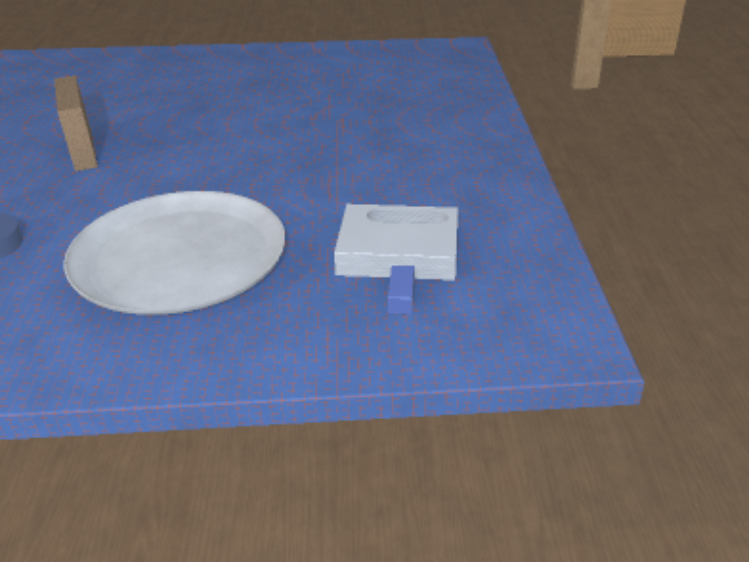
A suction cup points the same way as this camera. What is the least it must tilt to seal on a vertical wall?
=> 36 deg
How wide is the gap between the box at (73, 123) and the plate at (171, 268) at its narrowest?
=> 14 cm
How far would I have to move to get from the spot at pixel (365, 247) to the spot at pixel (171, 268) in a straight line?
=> 20 cm
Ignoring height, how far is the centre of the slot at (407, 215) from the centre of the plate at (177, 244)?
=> 24 cm
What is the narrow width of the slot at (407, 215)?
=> 3 cm
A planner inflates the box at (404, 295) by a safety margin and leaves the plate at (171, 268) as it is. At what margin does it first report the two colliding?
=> 11 cm
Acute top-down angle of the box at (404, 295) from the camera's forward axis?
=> 6 deg
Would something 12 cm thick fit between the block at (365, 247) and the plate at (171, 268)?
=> no
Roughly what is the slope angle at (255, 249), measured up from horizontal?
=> 0 deg
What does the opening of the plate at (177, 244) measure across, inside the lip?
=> 21 cm
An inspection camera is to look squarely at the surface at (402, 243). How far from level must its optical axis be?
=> 90 deg
